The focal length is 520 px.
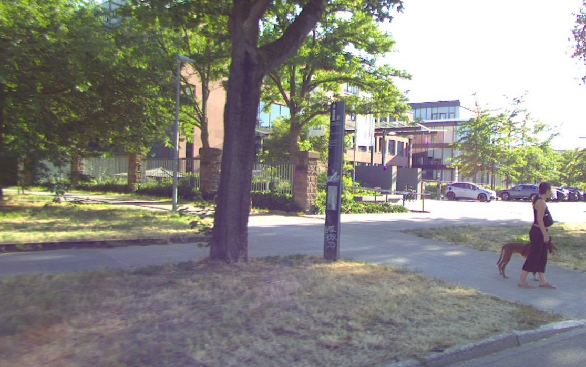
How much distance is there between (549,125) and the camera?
71246 mm

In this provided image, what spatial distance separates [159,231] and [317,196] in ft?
37.6

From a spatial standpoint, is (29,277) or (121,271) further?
(121,271)

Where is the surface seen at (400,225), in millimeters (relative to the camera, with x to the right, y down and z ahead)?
(3151, 1171, 15070)

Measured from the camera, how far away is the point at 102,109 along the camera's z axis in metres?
19.3

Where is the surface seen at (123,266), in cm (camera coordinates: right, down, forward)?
(-243, 116, 777)

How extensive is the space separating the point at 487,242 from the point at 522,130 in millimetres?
54566

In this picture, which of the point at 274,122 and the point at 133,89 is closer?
the point at 133,89

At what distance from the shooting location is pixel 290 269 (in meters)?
7.71

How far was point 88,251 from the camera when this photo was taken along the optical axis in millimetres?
9547

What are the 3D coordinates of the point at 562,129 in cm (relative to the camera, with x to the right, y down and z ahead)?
(3681, -716, 6870)

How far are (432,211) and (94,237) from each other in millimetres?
14908

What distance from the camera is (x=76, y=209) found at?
15020mm

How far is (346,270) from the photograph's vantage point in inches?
304

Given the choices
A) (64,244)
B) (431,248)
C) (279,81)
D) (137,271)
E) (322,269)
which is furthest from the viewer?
(279,81)

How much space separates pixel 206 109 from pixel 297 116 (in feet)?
72.5

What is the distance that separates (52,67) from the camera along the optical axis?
15083mm

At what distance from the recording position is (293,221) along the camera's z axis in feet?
49.2

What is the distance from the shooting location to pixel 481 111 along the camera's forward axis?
48.9 m

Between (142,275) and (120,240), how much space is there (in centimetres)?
373

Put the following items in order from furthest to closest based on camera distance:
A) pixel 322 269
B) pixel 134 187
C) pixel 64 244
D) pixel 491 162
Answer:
pixel 491 162
pixel 134 187
pixel 64 244
pixel 322 269

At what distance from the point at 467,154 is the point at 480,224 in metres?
39.2

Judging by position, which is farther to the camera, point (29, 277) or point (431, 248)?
point (431, 248)
